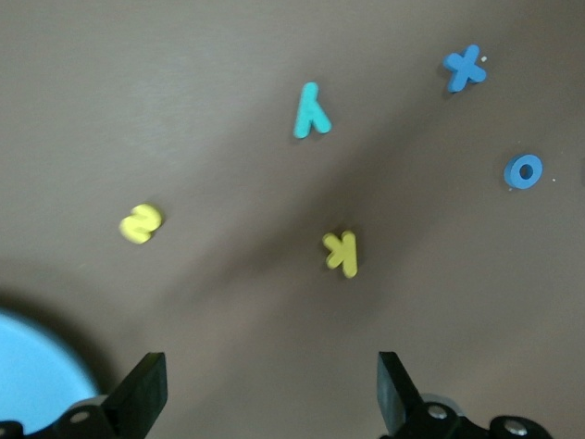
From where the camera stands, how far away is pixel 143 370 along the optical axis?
5.18 inches

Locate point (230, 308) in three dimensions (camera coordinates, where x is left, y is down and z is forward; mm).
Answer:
(46, 66, 265)

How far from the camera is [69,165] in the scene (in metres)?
0.229

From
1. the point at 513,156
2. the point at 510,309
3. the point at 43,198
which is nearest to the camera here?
the point at 43,198

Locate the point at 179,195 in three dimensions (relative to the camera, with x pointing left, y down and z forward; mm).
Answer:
(76, -16, 241)

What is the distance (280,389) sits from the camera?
0.286 m

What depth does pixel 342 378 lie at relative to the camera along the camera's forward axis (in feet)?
0.952

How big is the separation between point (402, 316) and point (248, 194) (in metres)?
0.154

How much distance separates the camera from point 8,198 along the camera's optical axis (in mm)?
230

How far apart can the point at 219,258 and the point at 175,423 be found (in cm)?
14.5

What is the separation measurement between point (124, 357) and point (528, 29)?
36.6cm

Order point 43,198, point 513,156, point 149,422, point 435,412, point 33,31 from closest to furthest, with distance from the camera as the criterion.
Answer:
point 435,412, point 149,422, point 33,31, point 43,198, point 513,156

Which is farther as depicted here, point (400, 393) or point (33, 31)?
point (33, 31)

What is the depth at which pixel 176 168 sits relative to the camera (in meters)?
0.237

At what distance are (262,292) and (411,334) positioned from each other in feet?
0.416

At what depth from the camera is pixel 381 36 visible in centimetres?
23.0

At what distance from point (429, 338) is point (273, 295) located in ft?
0.440

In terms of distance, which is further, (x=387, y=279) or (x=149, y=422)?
(x=387, y=279)

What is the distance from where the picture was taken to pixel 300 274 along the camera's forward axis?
26.4 centimetres

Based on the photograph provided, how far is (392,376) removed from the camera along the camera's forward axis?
126mm

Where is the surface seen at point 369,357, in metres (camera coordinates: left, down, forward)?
(-0.063, 0.111, 0.288)

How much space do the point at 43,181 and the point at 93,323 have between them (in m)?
0.103

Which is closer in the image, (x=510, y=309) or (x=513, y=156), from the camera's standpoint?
(x=513, y=156)
